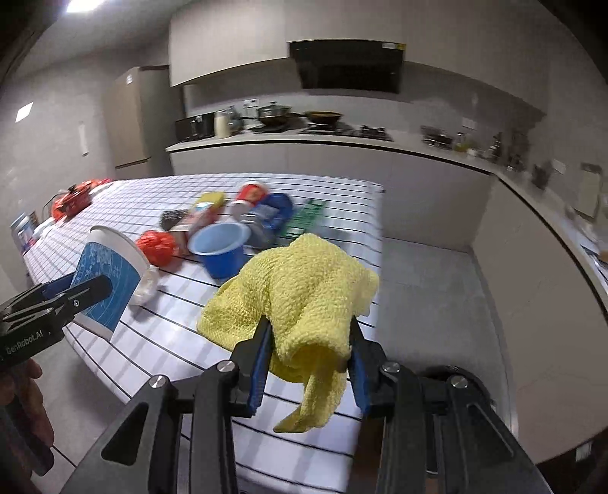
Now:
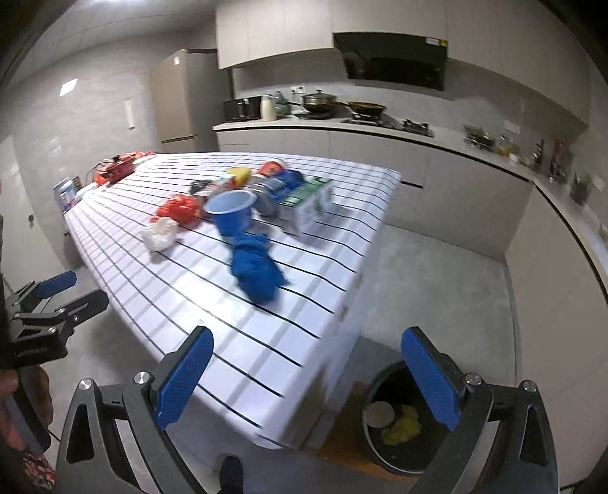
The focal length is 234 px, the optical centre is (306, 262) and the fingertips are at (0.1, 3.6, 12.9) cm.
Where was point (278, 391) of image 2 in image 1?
[345, 452]
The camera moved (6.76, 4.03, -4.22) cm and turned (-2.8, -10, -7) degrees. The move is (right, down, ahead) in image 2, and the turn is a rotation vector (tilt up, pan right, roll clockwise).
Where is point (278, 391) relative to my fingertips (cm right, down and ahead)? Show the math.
Match in image 1: (345, 452)
Lens distortion: too large to triangulate
Depth by eye ≈ 19.7 cm
Right of the camera ≈ -2.6 cm
Down from the camera ≈ 12.3 cm
Offset = (right, down, depth) - fingertips = (-2.6, 12.3, 19.7) - (0.1, 3.6, 12.9) = (-2.7, 8.7, 6.8) cm
Would closing now pinch that exact spot? no
